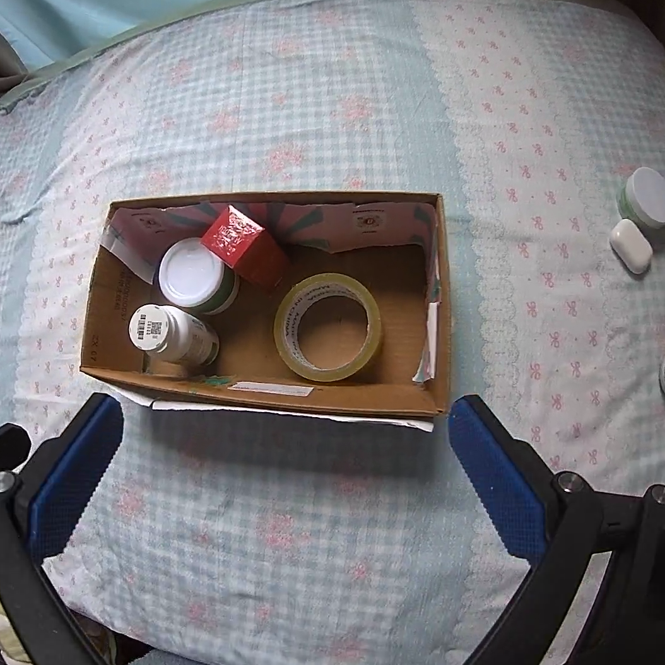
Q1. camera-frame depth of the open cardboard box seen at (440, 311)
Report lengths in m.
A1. Maybe 0.261 metres.

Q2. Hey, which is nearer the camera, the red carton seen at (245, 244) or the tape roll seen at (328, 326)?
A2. the red carton

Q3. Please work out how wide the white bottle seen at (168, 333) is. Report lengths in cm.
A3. 4.8 centimetres

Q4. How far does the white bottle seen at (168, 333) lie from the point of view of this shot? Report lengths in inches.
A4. Estimated at 11.8 inches.

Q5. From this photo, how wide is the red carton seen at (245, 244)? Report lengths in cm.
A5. Looks like 4.2 centimetres.

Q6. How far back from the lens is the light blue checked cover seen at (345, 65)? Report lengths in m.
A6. I'd say 0.445 metres.

